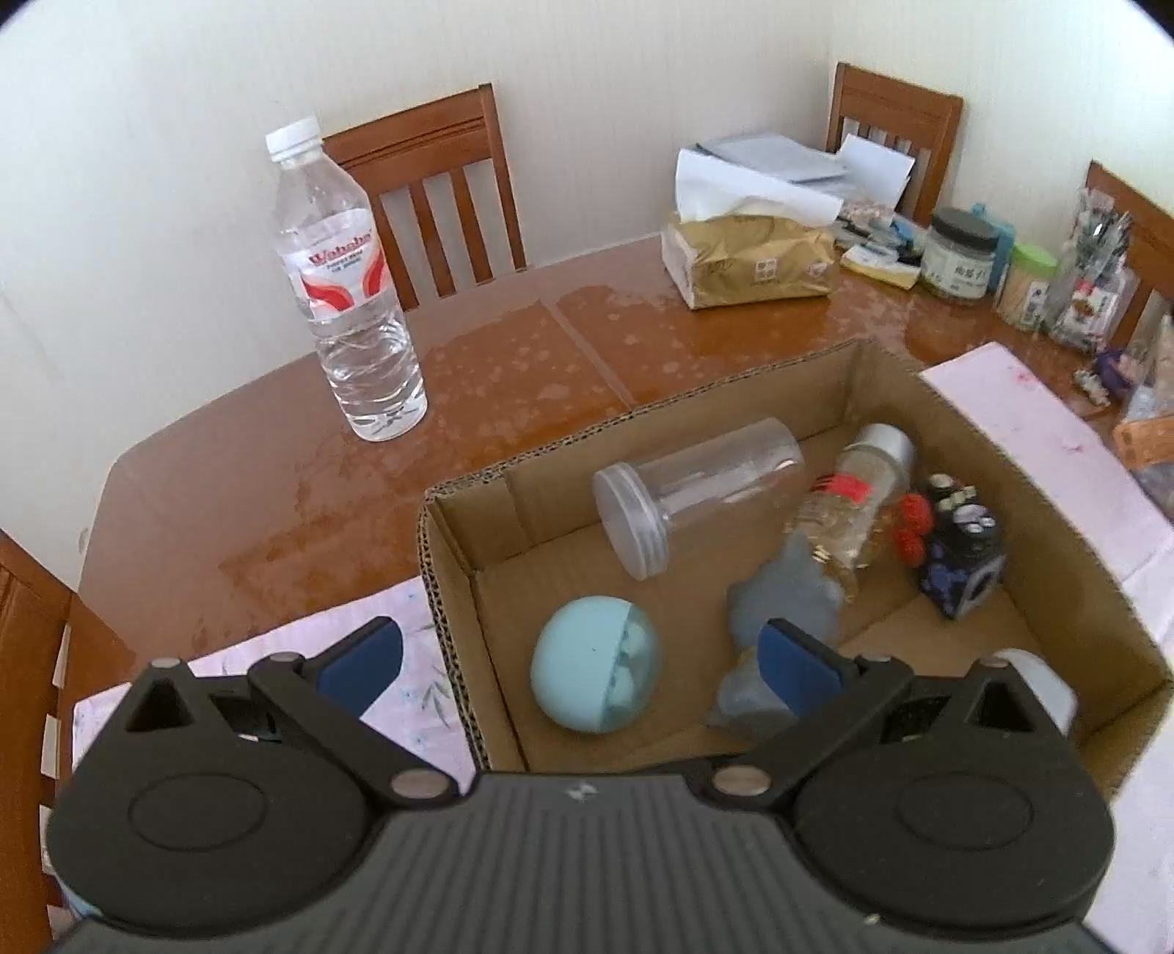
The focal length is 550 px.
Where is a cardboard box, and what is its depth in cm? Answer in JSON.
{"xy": [984, 434], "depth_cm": 20.5}
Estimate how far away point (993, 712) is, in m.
0.071
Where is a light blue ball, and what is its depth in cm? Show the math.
Position in the image: (596, 665)
Edge pixels: (534, 650), (656, 678)
Span in pixels = sqrt((656 - 534)**2 + (678 - 650)**2) = 125 px
Physical span ~ 5.0 cm
Distance = focal length * physical span / span in pixels = 550 * 5.0 / 125 = 22.0 cm
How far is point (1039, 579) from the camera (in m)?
0.185
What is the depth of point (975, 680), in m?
0.074
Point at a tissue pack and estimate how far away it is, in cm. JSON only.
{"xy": [749, 257], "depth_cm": 38.5}
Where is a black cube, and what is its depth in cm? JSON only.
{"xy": [958, 566], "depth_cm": 18.7}
